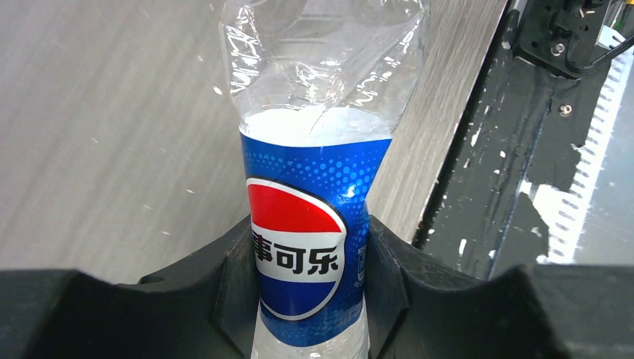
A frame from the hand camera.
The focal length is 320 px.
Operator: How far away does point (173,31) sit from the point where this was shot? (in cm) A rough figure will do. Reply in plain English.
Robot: Point (173,31) lies at roughly 25 cm from the camera.
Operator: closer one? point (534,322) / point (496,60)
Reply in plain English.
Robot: Between point (534,322) and point (496,60), the one that comes first in depth is point (534,322).
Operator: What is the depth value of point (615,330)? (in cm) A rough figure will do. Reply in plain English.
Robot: The camera depth at point (615,330) is 3 cm.
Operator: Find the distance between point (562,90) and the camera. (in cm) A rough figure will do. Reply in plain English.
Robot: The image puts point (562,90) at a depth of 29 cm.
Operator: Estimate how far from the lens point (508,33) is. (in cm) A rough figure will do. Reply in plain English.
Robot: Seen from the camera, point (508,33) lies at a depth of 29 cm.
